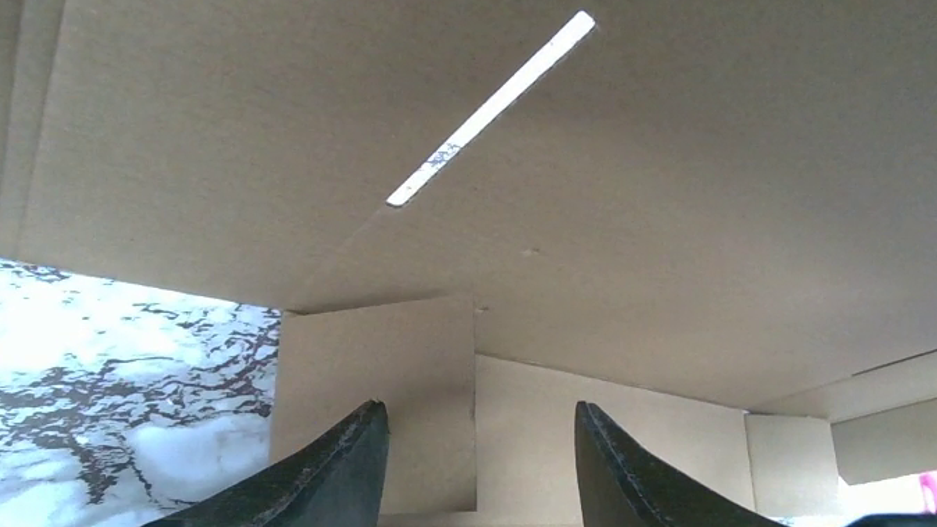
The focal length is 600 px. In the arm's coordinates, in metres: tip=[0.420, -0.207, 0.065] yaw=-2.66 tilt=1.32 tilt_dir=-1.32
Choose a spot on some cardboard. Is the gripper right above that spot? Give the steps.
Cardboard: pixel (391, 353)
Going straight down, the gripper lands at: (438, 427)
Error right in the image ~ -0.009 m
Error up in the image ~ 0.021 m
Image right, in the arm's axes = (cos(yaw), sin(yaw)) = (cos(-2.66), sin(-2.66)) = (-0.886, -0.463)
Image up, in the arm's axes = (-sin(yaw), cos(yaw)) = (0.463, -0.886)
Move = error right * image right + error up * image up = -0.009 * (-0.886, -0.463) + 0.021 * (0.463, -0.886) = (0.018, -0.014) m
Goal = tip + move = (0.420, -0.207) + (0.018, -0.014) = (0.438, -0.221) m
Length of the move = sqrt(0.018**2 + (-0.014)**2) = 0.023 m
Lined up (within 0.02 m)? 0.023 >= 0.02, so no
